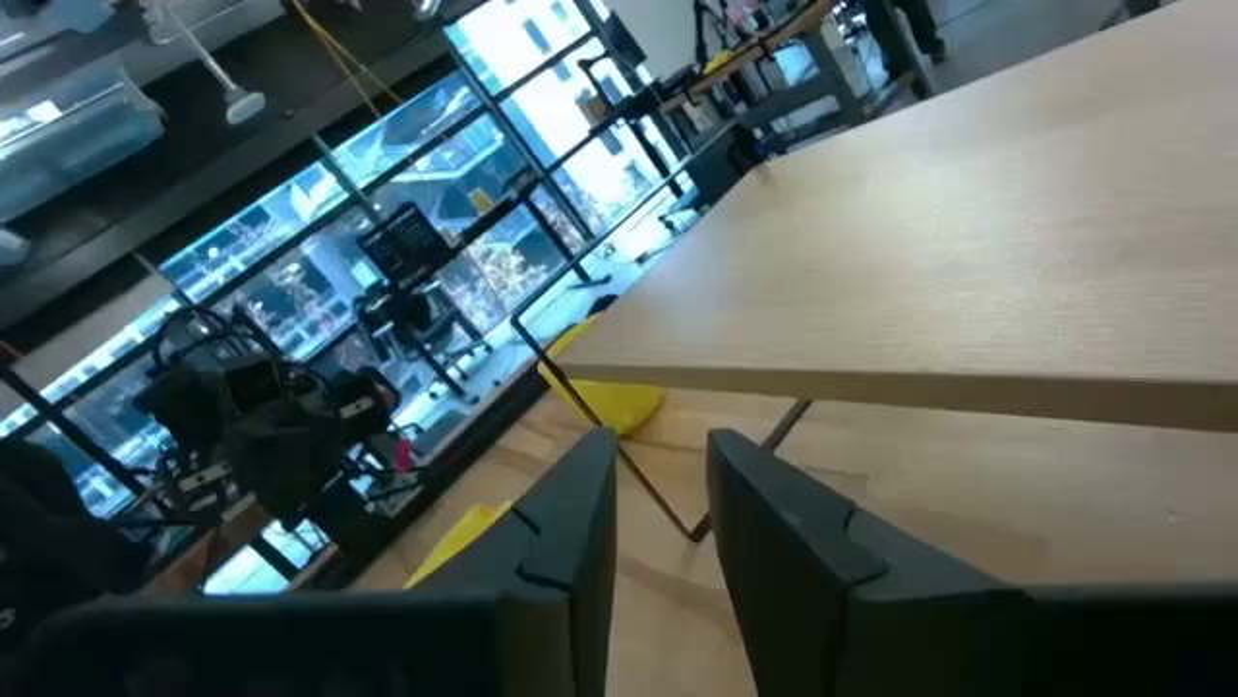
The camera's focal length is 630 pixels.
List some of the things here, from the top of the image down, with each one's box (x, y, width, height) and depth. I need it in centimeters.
1. wooden desk: [561, 0, 677, 432]; 15.8 cm
2. ceiling light: [162, 2, 103, 124]; 389.3 cm
3. black monitor: [604, 12, 42, 58]; 415.1 cm
4. black monitor: [358, 203, 95, 85]; 451.5 cm
5. black office chair: [354, 281, 139, 116]; 477.0 cm
6. yellow chair: [538, 316, 127, 120]; 56.0 cm

